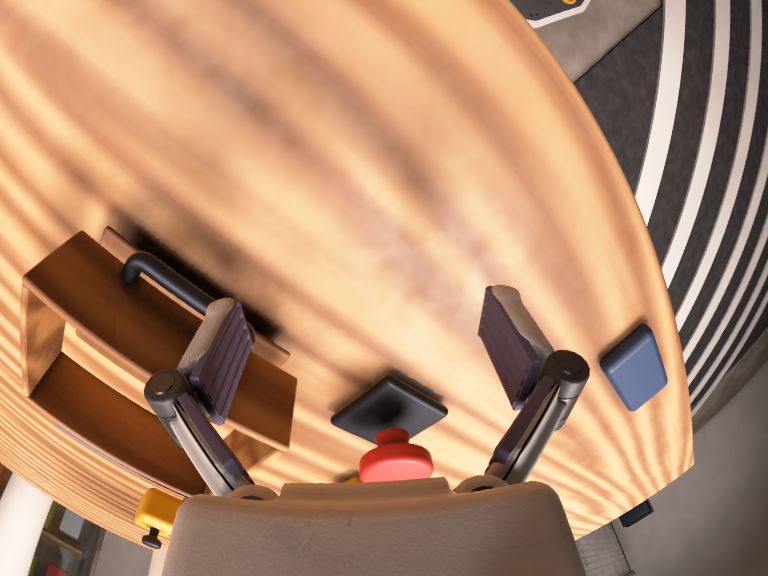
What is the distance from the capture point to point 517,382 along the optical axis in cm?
10.4

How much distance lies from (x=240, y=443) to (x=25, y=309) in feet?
0.486

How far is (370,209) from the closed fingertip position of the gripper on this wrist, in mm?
69

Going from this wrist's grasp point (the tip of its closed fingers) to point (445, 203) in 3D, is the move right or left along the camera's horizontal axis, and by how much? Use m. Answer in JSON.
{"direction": "right", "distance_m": 0.042}

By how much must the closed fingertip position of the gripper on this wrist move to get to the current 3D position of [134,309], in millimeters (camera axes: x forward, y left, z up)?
(-5, 108, 1)

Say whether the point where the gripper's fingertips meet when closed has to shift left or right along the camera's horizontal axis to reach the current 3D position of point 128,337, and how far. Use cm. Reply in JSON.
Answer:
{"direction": "left", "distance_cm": 10.3}

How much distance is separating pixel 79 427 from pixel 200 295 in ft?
0.466

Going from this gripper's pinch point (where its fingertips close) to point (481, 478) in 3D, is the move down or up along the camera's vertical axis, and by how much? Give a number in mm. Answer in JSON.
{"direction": "down", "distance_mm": 29}

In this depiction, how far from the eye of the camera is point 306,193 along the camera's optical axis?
0.563ft

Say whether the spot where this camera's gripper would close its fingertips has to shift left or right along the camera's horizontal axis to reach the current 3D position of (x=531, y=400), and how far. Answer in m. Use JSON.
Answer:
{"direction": "right", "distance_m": 0.047}

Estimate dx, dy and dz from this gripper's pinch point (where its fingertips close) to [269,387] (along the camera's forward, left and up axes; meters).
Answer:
(0.032, 0.052, -0.041)

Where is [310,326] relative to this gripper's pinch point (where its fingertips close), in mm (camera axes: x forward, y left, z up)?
(82, 39, -14)

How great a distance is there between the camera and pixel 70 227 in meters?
0.160

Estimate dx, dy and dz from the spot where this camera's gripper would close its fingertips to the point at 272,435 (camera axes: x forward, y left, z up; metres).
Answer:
(0.011, 0.045, -0.059)

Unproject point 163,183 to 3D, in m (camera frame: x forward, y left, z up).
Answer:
(0.158, 0.123, 0.058)

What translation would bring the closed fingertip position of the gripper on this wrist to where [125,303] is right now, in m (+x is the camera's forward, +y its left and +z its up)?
(-0.008, 0.112, 0.004)

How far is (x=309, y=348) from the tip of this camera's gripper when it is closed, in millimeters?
105

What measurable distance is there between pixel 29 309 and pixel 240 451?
0.475ft

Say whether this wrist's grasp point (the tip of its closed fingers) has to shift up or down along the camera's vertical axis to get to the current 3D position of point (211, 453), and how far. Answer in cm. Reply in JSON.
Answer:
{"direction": "down", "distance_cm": 2.9}

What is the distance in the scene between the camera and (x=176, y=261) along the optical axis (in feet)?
0.603
